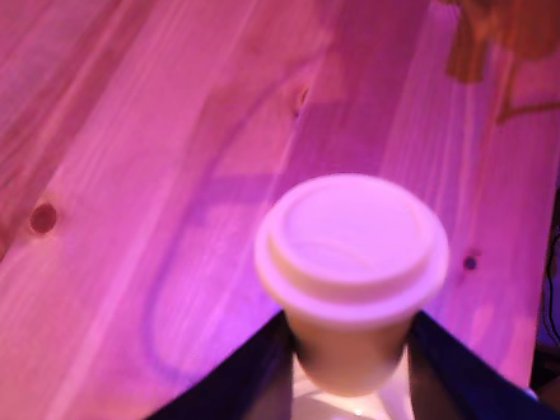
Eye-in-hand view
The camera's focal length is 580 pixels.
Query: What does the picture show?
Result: A pale lidded cup sits between two dark gripper fingers above a wooden surface under pink and purple light.
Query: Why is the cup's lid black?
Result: The lid isn't black; it is pale and looks pinkish-white under the coloured light.
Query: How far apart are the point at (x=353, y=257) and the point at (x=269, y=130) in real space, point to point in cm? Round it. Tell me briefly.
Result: roughly 19 centimeters
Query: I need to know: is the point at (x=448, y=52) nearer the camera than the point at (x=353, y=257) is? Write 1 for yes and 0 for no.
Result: 0
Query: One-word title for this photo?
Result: Cup
